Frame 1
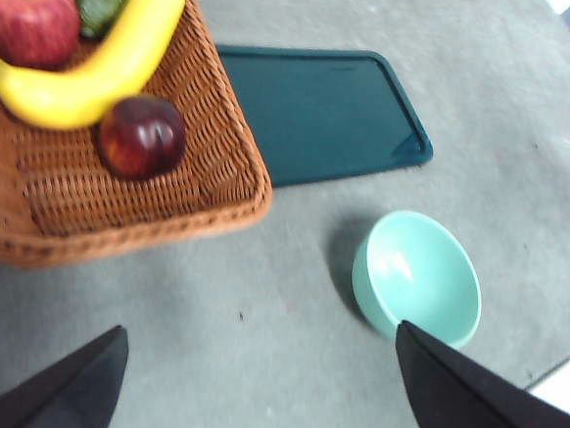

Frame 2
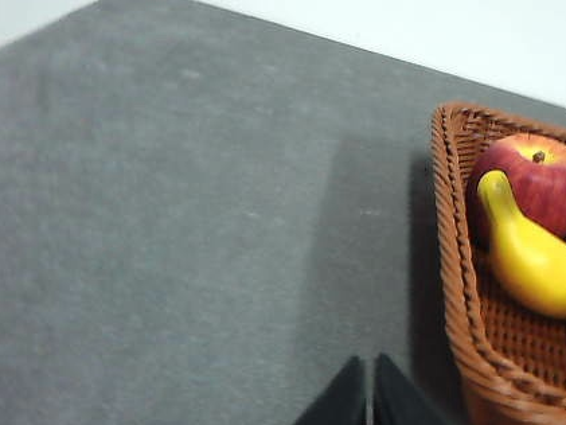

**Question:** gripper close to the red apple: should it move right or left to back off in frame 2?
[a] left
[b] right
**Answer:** a

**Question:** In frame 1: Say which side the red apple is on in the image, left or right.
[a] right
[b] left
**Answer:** b

